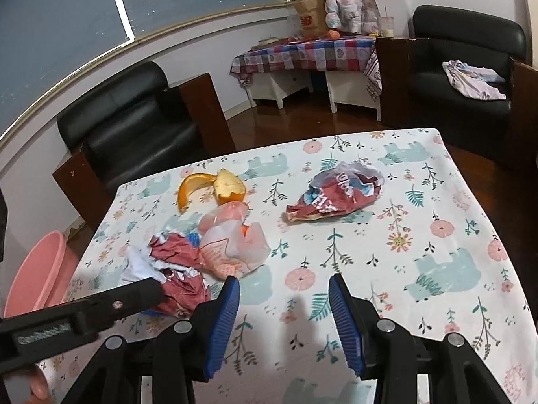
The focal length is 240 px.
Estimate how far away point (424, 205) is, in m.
0.200
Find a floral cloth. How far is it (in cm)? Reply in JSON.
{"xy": [286, 399], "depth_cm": 11.9}
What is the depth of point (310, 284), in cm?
17.7
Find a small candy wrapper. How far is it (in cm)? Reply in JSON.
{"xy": [342, 189], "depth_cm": 19.8}
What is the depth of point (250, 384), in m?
0.130
